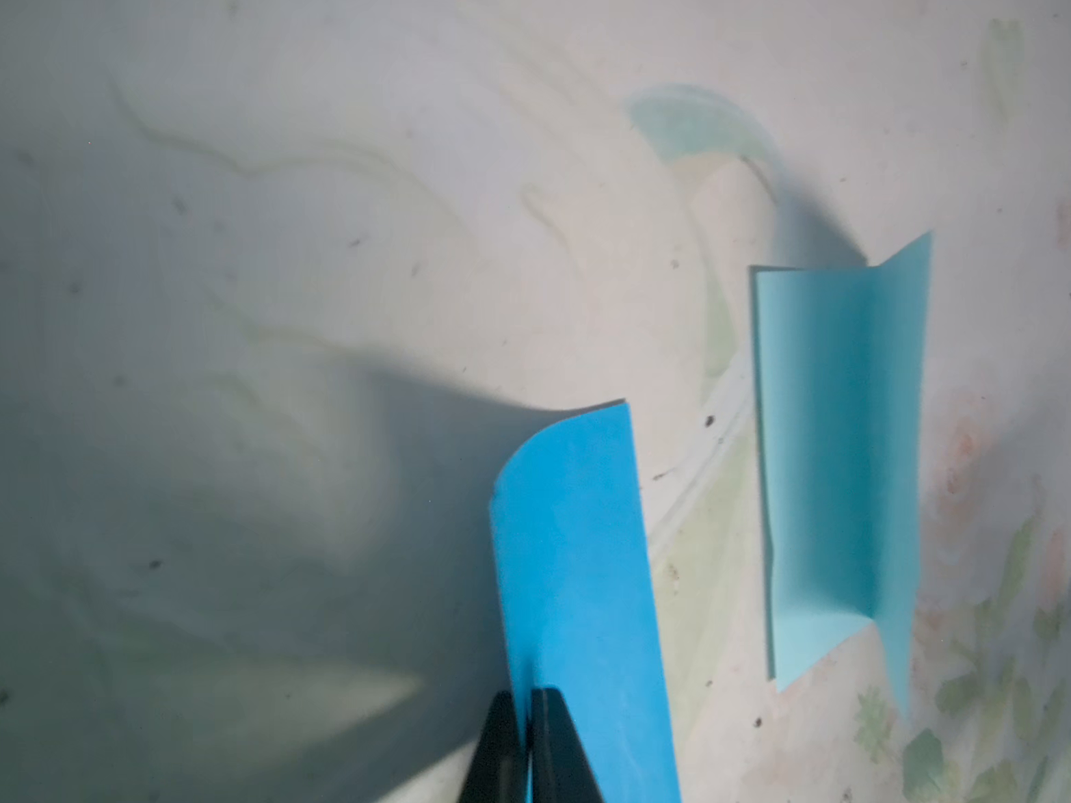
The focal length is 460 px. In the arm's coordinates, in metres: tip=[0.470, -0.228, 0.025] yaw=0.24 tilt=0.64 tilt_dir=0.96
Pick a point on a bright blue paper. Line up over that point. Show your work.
Bright blue paper: pixel (575, 565)
Where the gripper would land: (528, 696)
Offset right in the image ≈ 0.011 m
Offset up in the image ≈ 0.024 m
Image right, in the arm's axes = (cos(yaw), sin(yaw)) = (cos(0.24), sin(0.24)) = (0.971, 0.238)
Image up, in the arm's axes = (-sin(yaw), cos(yaw)) = (-0.238, 0.971)
Move = offset right * image right + offset up * image up = 0.011 * (0.971, 0.238) + 0.024 * (-0.238, 0.971) = (0.005, 0.026) m
New position = tip + move = (0.470, -0.228) + (0.005, 0.026) = (0.475, -0.202) m
Distance to move = sqrt(0.005^2 + 0.026^2) = 0.026 m
Already lined up (within 0.02 m)? 0.026 >= 0.02, so no
